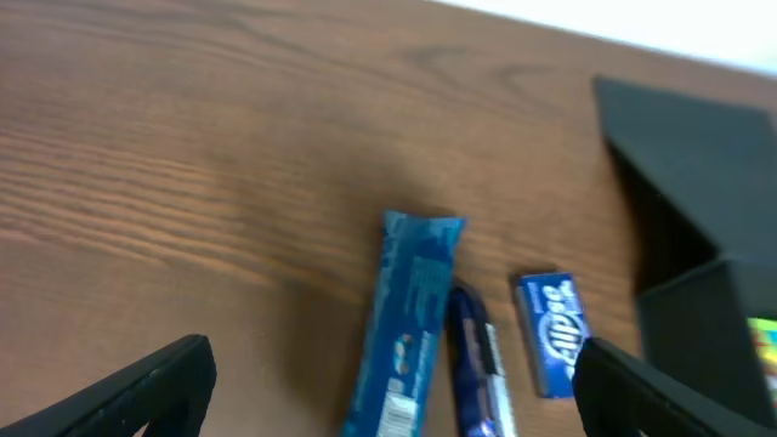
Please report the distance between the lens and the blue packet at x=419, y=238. 0.252 meters
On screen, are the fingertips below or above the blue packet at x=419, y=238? below
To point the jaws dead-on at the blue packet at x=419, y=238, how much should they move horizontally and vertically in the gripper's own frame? right 0.018 meters; down 0.050 meters
